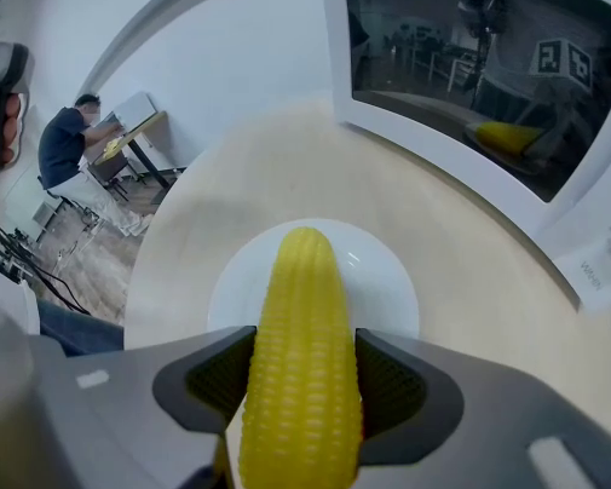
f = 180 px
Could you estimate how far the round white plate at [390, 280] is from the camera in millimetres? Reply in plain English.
I'd estimate 126 millimetres.
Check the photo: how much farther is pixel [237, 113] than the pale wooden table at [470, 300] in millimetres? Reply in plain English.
Close to 994 millimetres.
